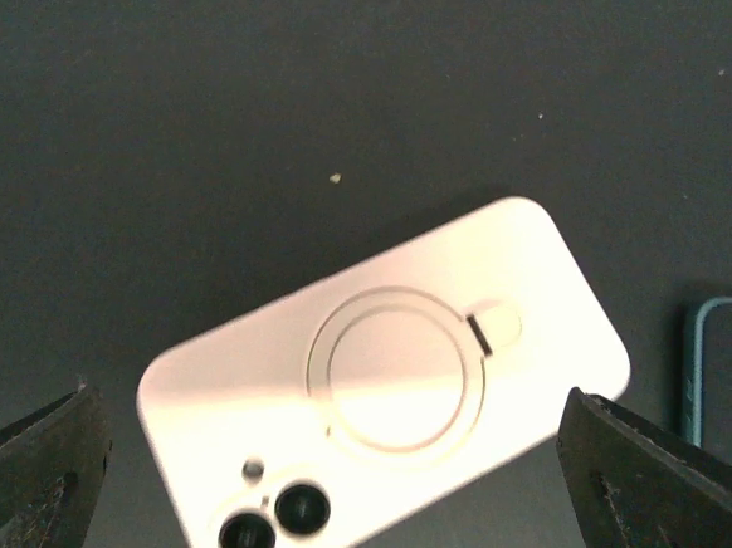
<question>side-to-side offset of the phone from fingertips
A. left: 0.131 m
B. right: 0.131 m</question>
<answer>B</answer>
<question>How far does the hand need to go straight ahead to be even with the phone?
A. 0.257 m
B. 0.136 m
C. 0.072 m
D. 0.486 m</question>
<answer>C</answer>
